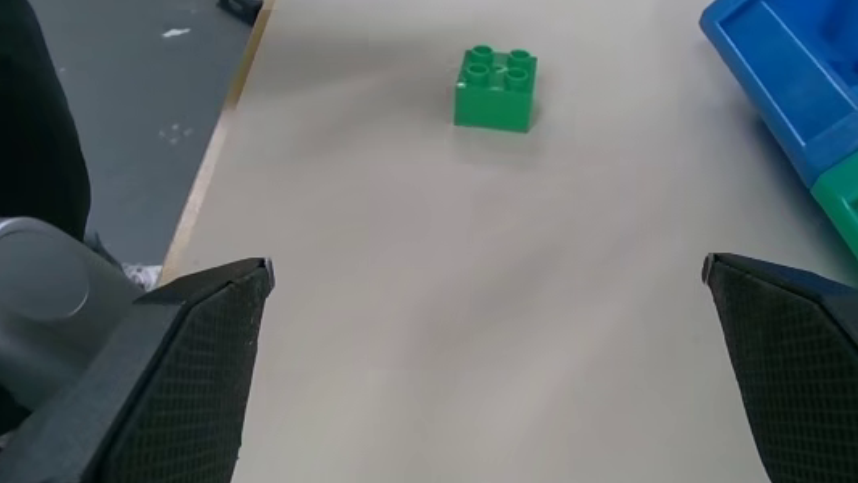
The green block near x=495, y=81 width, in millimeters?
Close to 30 mm.
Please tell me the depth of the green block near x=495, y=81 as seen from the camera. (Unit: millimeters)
It's 259 mm away.
